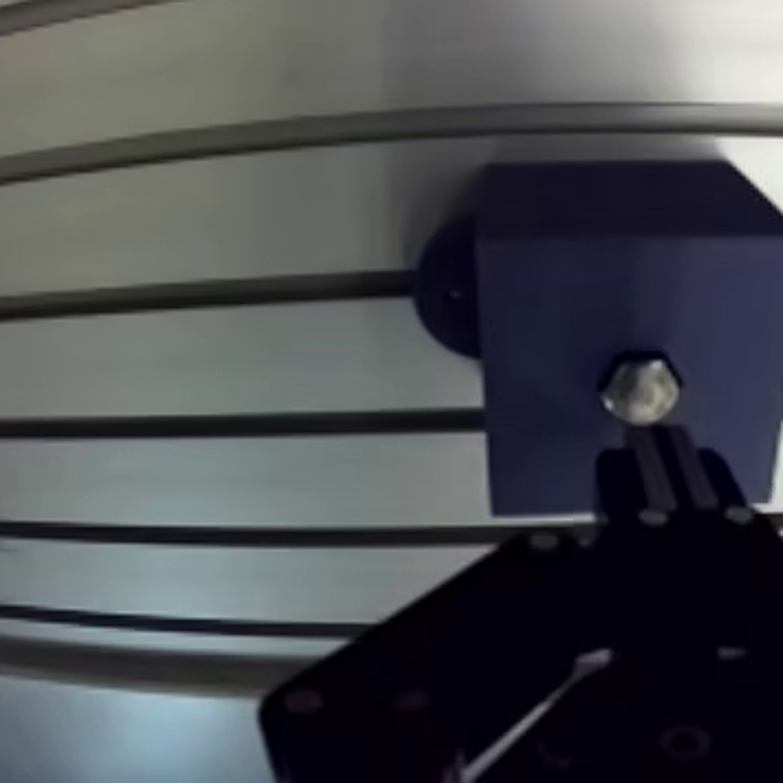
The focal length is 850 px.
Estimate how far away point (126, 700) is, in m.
0.34
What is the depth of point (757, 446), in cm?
20.7
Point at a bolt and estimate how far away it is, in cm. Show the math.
Position in the image: (640, 389)
Edges: (615, 416), (667, 364)
Apparent size = sqrt((667 - 615)^2 + (416 - 364)^2) = 74 px
Actual size: about 1.7 cm
Distance = focal length * actual size / apparent size = 850 * 1.7 / 74 = 19.5 cm
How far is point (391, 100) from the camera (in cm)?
23.4
